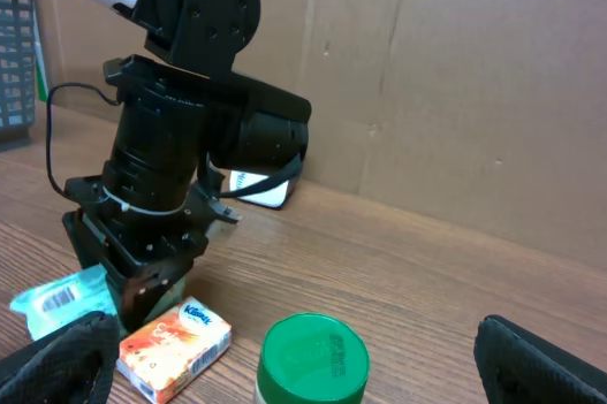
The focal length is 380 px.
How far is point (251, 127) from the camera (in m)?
0.253
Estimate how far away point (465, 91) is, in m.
0.533
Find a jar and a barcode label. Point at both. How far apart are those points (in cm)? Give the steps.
Jar: pixel (313, 364), depth: about 21.4 cm
Barcode label: pixel (65, 296), depth: about 25.9 cm
Gap across the image: about 17.4 cm
Depth gap = 25.9 - 21.4 = 4.5 cm
Total distance = sqrt(gap across the image^2 + depth gap^2) = sqrt(17.4^2 + 4.5^2) = 18.0 cm
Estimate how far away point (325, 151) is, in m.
0.657
